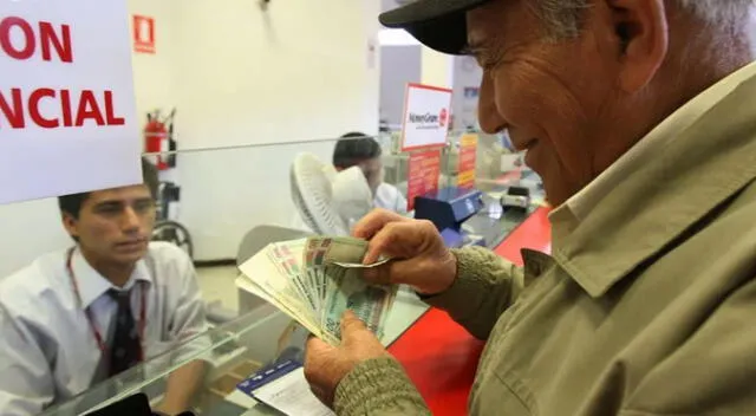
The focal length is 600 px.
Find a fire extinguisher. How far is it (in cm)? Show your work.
Location: (161, 138)
Edges: (157, 110), (164, 169)
Span in pixels = sqrt((164 - 157)^2 + (169 - 110)^2) = 59 px
Physical span ≈ 41.0 cm
Distance from the camera = focal length * physical span / span in pixels = 600 * 41.0 / 59 = 416.9 cm
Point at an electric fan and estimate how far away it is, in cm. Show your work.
Location: (315, 195)
Edges: (300, 154), (330, 234)
Span in pixels = sqrt((330 - 300)^2 + (234 - 154)^2) = 85 px
Physical span ≈ 28.6 cm
Distance from the camera = focal length * physical span / span in pixels = 600 * 28.6 / 85 = 201.9 cm
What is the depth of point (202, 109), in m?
4.545
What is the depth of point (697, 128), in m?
0.952
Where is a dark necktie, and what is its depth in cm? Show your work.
Location: (123, 336)
Edges: (123, 291), (124, 370)
Span in pixels = sqrt((124 - 123)^2 + (370 - 291)^2) = 79 px
Physical span ≈ 24.4 cm
Distance from the camera = focal length * physical span / span in pixels = 600 * 24.4 / 79 = 185.3 cm
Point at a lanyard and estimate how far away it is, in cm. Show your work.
Location: (92, 318)
Edges: (66, 260), (143, 359)
Span in pixels = sqrt((143 - 66)^2 + (359 - 260)^2) = 125 px
Physical span ≈ 37.6 cm
Distance from the camera = focal length * physical span / span in pixels = 600 * 37.6 / 125 = 180.5 cm
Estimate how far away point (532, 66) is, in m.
1.073
